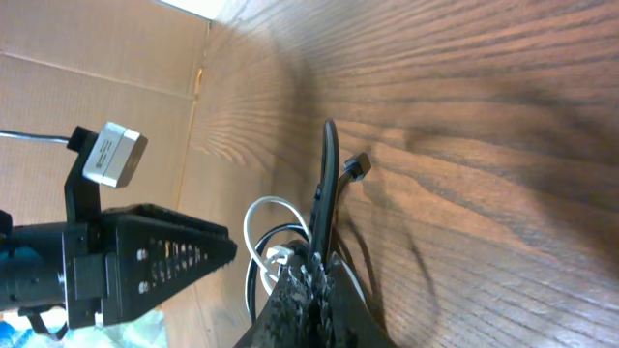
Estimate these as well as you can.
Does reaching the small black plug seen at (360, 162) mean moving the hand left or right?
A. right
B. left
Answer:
A. right
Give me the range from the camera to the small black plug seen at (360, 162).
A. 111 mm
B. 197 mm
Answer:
B. 197 mm
